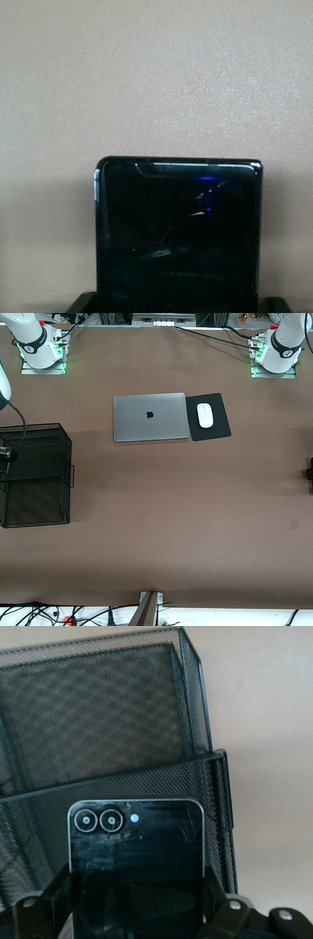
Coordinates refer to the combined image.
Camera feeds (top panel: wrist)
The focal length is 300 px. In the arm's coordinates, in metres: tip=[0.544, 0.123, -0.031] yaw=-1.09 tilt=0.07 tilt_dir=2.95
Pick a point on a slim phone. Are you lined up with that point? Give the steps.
Slim phone: pixel (177, 264)
Going straight down, the gripper lands at: (182, 302)
Offset right in the image ≈ 0.002 m
Offset up in the image ≈ 0.036 m
Image right, in the arm's axes = (cos(yaw), sin(yaw)) = (cos(-1.09), sin(-1.09)) = (0.462, -0.887)
Image up, in the arm's axes = (-sin(yaw), cos(yaw)) = (0.887, 0.462)
Move = offset right * image right + offset up * image up = 0.002 * (0.462, -0.887) + 0.036 * (0.887, 0.462) = (0.033, 0.015) m
Goal = tip + move = (0.544, 0.123) + (0.033, 0.015) = (0.577, 0.138) m
Distance to move = sqrt(0.033^2 + 0.015^2) = 0.036 m
Lined up (within 0.02 m)? 0.036 >= 0.02, so no
